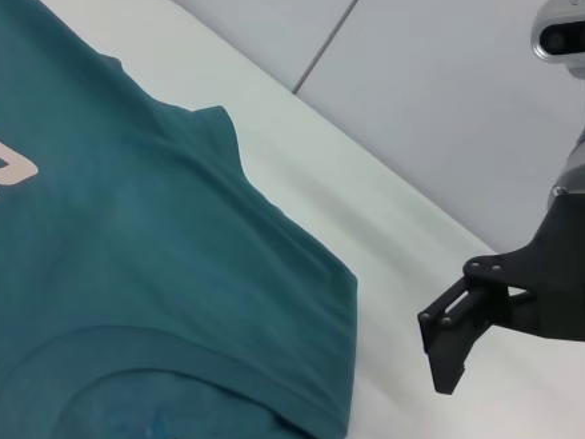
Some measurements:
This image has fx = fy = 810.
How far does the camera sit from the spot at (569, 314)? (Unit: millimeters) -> Around 369 millimeters
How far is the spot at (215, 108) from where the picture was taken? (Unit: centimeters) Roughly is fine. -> Around 63 centimeters
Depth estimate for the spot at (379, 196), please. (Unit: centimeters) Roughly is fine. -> Around 77 centimeters
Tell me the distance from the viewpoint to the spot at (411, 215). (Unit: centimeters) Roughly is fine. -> Around 78 centimeters
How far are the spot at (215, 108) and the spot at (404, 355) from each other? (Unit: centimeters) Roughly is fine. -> Around 24 centimeters
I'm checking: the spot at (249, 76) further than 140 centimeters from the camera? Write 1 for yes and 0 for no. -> 0
